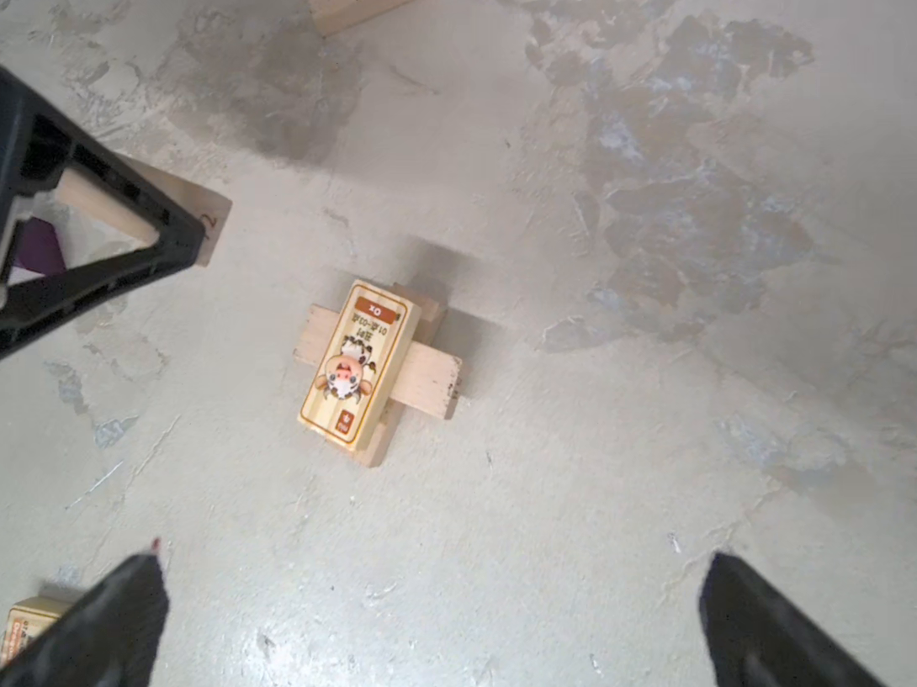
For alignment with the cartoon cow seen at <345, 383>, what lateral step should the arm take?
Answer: 3.4 cm to the left
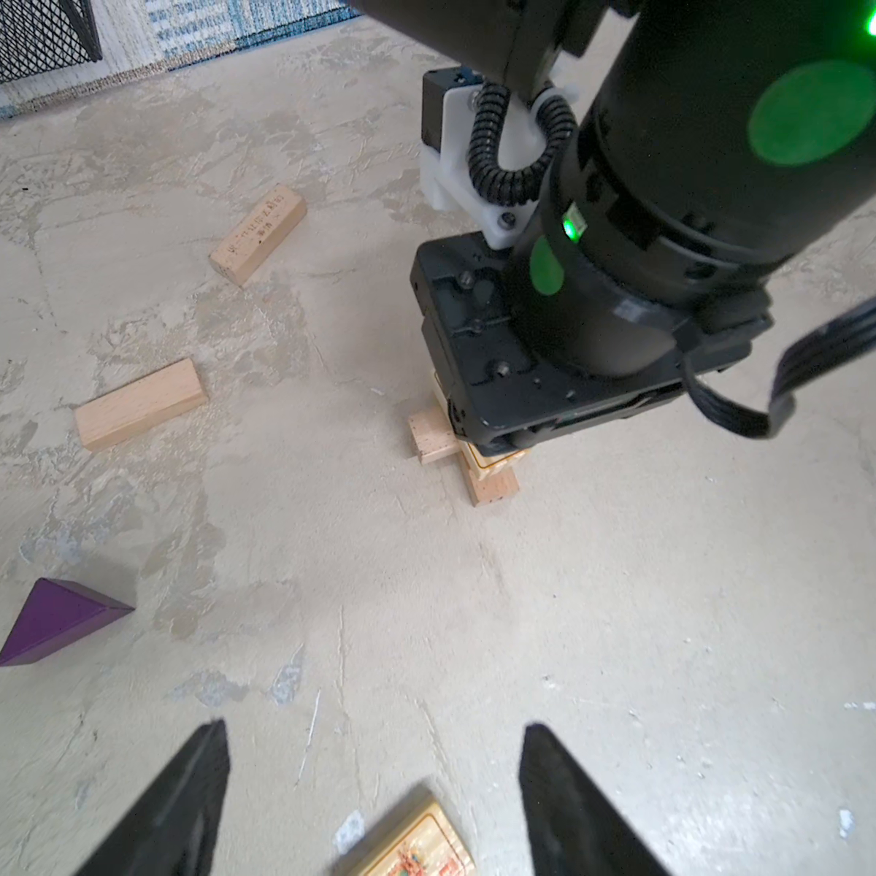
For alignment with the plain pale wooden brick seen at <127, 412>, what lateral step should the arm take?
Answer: 14.5 cm to the left
